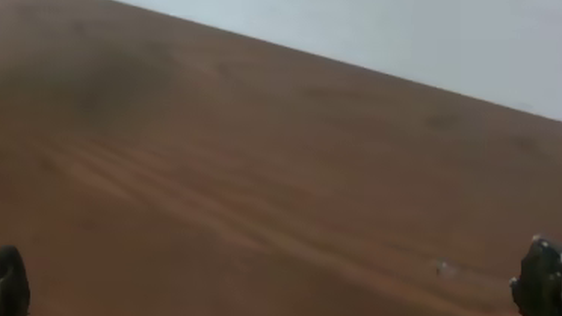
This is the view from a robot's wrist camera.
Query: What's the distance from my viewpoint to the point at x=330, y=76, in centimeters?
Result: 58.1 cm.
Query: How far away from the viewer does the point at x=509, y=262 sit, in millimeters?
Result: 367 mm.
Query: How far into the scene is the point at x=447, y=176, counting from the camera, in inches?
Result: 17.6 in.
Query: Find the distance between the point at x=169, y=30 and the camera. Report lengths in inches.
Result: 24.6 in.
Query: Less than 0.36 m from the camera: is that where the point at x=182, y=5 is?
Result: No.
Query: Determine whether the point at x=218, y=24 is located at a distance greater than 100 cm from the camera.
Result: No.
